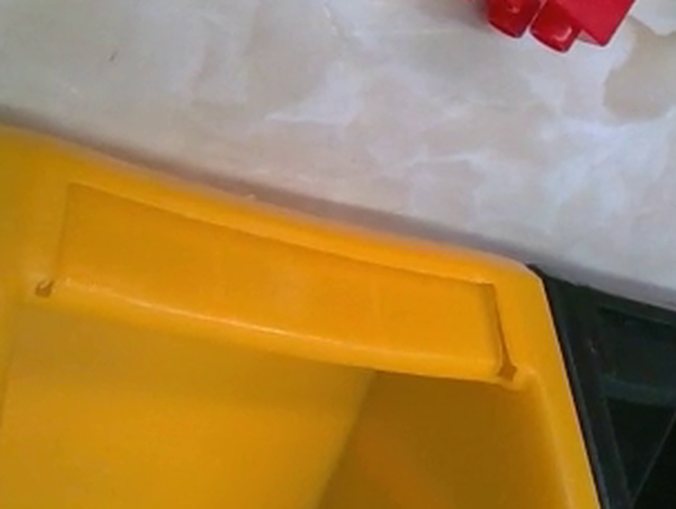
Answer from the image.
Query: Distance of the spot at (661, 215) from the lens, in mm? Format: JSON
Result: {"result_mm": 250}
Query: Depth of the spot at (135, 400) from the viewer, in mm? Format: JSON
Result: {"result_mm": 194}
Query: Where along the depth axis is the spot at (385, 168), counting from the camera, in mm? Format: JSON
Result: {"result_mm": 203}
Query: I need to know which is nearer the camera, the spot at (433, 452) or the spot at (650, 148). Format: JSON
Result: {"result": "spot at (433, 452)"}
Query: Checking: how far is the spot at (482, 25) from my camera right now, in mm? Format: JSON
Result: {"result_mm": 200}
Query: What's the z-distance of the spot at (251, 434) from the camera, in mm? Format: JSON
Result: {"result_mm": 211}
